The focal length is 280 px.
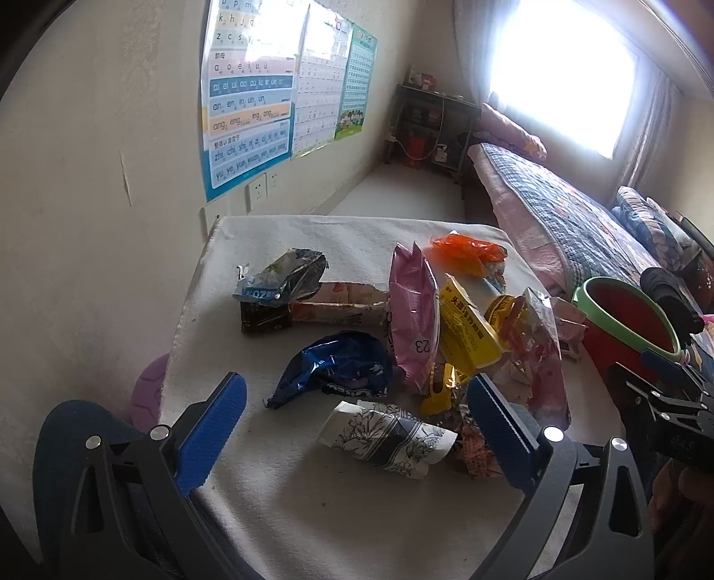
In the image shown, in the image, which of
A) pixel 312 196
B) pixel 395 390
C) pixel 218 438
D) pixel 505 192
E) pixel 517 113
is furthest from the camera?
pixel 517 113

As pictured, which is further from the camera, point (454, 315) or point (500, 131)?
point (500, 131)

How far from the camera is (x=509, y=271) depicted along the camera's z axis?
414mm

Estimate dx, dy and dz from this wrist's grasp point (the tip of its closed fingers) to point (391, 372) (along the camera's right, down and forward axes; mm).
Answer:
(30, 28, 102)

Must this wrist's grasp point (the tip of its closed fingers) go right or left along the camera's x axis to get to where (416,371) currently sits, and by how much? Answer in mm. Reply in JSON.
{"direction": "right", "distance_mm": 45}

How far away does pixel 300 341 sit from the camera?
25.8 centimetres

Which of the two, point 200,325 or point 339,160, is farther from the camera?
point 339,160

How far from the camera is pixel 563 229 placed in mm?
511

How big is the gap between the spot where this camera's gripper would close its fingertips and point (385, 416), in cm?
6.0

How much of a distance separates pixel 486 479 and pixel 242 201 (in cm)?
77.1

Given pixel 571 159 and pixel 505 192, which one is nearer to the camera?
pixel 505 192

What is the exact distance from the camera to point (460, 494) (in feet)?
0.566

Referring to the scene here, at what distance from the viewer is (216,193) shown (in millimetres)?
555

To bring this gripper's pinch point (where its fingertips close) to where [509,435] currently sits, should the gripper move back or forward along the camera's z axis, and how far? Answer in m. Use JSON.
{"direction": "back", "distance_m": 0.061}

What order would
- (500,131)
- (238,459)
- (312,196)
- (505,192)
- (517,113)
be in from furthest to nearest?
(517,113) > (500,131) > (312,196) > (505,192) > (238,459)

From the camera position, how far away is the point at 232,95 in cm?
44.0

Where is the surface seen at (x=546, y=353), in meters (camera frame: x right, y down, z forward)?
(0.169, 0.047, 0.200)

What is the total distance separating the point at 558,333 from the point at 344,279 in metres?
0.292

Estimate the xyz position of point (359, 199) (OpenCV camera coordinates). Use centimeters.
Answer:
(1.0, -58.1, 150.6)

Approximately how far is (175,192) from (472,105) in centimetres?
220.4

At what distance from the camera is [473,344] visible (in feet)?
0.805

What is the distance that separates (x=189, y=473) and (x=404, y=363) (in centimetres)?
17.8

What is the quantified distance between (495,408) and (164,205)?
23.10 inches

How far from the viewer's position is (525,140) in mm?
1526

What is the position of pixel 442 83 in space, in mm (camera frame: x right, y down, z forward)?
(765, -1939, 1794)

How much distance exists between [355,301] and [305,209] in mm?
931

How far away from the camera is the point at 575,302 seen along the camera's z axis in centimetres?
34.4
